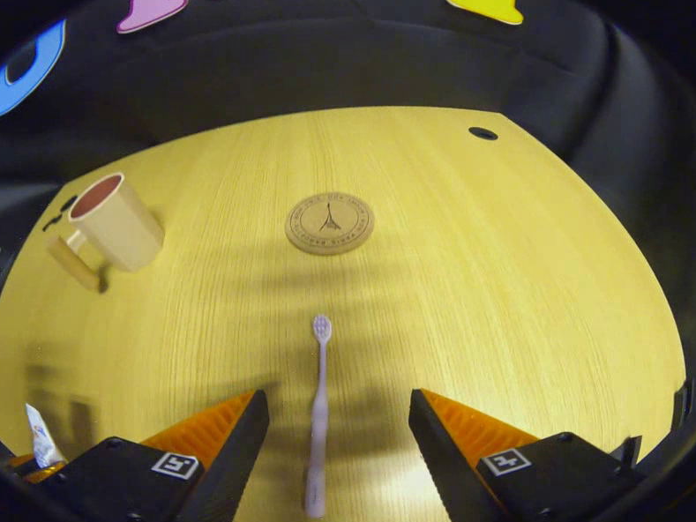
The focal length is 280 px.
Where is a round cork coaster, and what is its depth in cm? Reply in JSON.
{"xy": [330, 221], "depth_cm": 28.1}
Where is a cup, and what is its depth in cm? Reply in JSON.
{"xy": [110, 217], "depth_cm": 20.9}
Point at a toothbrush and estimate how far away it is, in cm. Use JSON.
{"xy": [322, 327], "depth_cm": 21.7}
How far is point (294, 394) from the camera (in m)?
0.189
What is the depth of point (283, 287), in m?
0.244
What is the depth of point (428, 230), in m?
0.268
